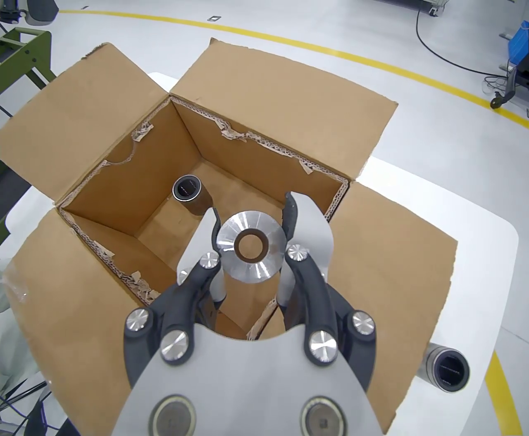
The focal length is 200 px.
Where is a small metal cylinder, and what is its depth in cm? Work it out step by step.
Location: (190, 191)
Edges: (182, 205), (202, 185)
Size in pixels = √((202 − 182)² + (205 − 185)²) = 28 px
Physical size ≈ 4.7 cm
Distance = focal length × physical size / size in pixels = 200 × 4.7 / 28 = 33.6 cm
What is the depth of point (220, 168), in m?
0.42
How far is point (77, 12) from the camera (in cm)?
225.7
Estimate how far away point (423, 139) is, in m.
1.14
